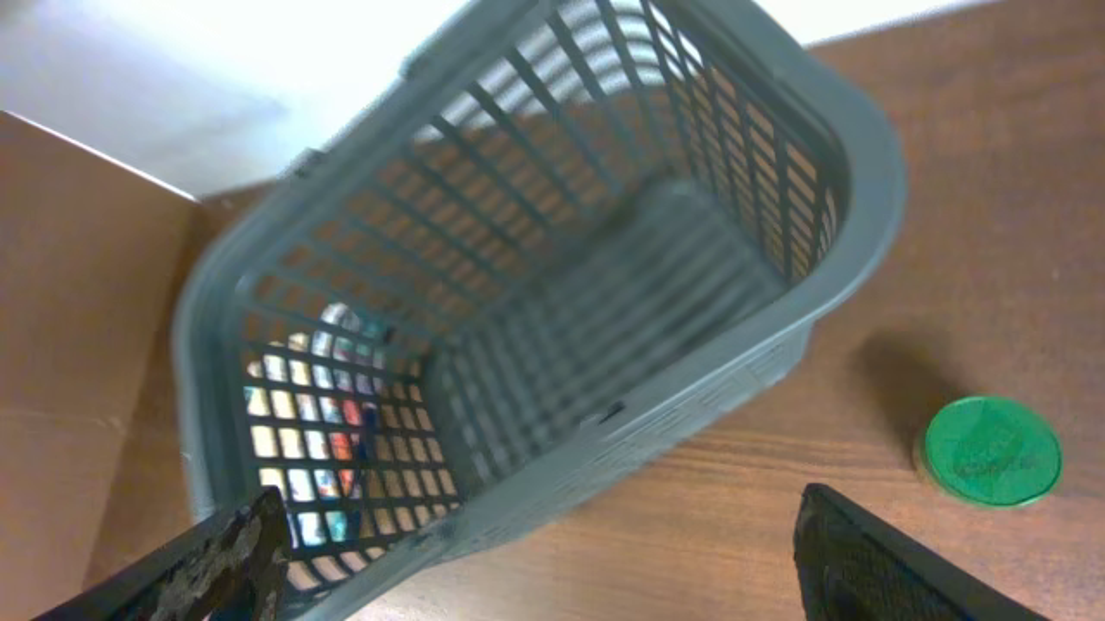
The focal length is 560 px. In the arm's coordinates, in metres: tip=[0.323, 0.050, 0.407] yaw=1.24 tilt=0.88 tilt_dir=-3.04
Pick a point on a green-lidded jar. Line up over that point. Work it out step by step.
Green-lidded jar: at (988, 451)
Where the gripper would land: (781, 512)
Gap right in the image ≈ 0.129 m
Gap up in the image ≈ 0.036 m
Image right, in the arm's axes = (cos(yaw), sin(yaw)) = (cos(1.24), sin(1.24)) = (0.325, 0.946)
Image up, in the arm's axes = (-sin(yaw), cos(yaw)) = (-0.946, 0.325)
Move = gap right · image right + gap up · image up = 0.129 · (0.325, 0.946) + 0.036 · (-0.946, 0.325) = (0.008, 0.134) m
Goal = tip + move = (0.323, 0.050) + (0.008, 0.134) = (0.331, 0.184) m
Length of the move = √(0.008² + 0.134²) = 0.134 m
Already lined up (within 0.02 m)? 0.134 ≥ 0.02, so no
